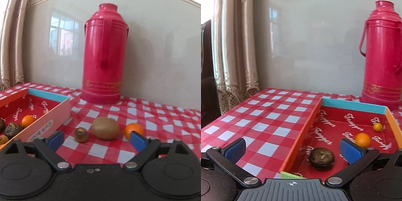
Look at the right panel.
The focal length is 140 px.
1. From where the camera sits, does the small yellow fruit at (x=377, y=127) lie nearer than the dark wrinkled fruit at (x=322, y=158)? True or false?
False.
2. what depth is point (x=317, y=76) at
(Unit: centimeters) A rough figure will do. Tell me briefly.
The z-distance from the camera to point (x=317, y=76) is 59 centimeters.
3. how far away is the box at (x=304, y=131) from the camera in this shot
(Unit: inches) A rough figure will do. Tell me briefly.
From the viewpoint of this photo, the box at (x=304, y=131) is 9 inches away.
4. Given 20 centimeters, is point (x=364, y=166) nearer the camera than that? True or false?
True.
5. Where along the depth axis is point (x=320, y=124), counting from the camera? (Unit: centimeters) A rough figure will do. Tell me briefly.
The camera is separated from point (x=320, y=124) by 33 centimeters.
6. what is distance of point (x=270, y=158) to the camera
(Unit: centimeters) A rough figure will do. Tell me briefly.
The camera is separated from point (x=270, y=158) by 23 centimeters.
